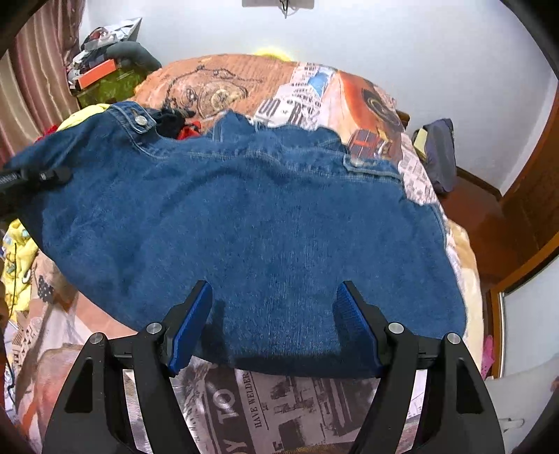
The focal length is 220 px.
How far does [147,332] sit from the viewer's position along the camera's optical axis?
0.068m

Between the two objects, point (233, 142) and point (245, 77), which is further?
point (245, 77)

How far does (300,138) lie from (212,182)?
0.442 feet

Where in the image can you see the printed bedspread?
(279, 401)

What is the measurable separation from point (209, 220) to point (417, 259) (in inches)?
7.74

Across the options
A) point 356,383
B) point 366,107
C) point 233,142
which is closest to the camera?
point 356,383

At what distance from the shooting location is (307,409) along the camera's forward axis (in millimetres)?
111

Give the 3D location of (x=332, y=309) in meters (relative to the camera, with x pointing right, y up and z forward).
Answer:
(0.043, -0.057, 0.144)

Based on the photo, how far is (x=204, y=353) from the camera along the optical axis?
0.418 feet

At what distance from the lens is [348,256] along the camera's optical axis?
17.1 centimetres

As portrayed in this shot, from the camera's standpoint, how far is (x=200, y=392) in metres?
0.112

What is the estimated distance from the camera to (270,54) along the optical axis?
3.219 feet

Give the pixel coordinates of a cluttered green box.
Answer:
(104, 83)

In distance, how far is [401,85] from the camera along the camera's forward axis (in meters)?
0.903

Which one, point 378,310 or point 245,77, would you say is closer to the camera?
point 378,310

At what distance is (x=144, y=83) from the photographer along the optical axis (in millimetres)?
417

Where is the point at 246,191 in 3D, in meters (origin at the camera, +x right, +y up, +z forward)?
(-0.026, 0.038, 0.201)

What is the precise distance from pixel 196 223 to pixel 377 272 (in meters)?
0.161

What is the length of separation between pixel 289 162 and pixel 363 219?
10.0 cm

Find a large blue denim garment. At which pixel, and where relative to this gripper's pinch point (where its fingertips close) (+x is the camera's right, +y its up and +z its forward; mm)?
(251, 223), offset (-20, 44, 56)
